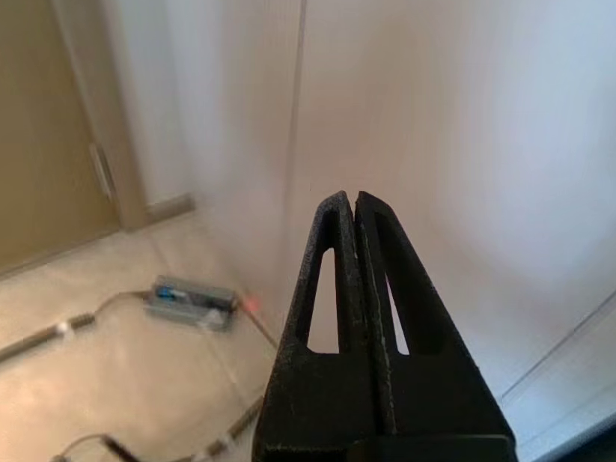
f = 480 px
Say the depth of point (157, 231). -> About 1.41 meters
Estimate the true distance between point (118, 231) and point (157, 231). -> About 0.11 meters
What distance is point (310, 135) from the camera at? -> About 0.69 meters
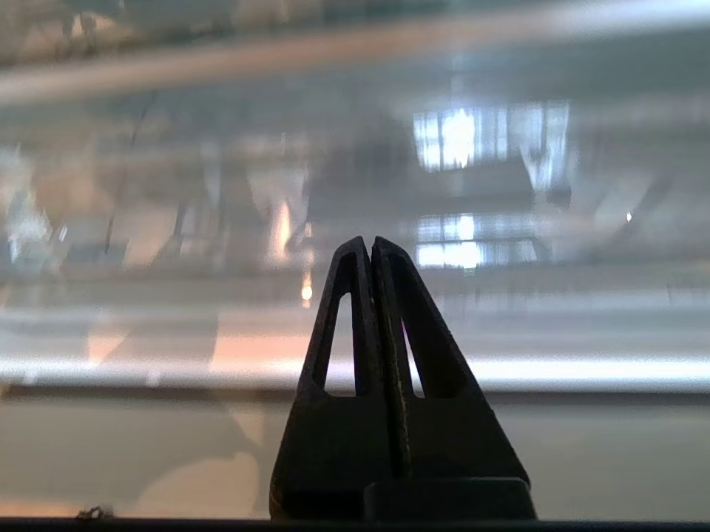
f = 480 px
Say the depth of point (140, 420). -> About 0.27 meters
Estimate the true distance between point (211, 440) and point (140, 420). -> About 0.05 meters
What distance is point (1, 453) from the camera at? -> About 0.27 meters
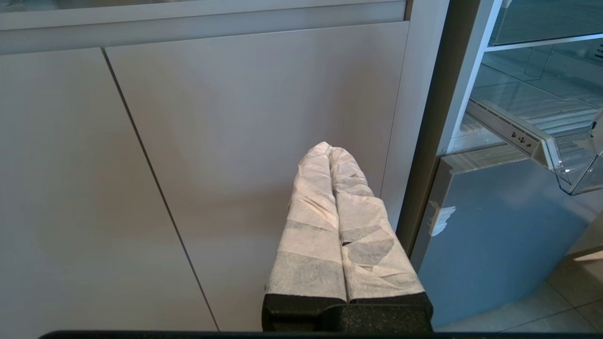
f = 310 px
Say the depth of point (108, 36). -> About 0.39 meters
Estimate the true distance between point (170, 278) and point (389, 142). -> About 0.57 meters
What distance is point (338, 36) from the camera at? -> About 0.47 meters
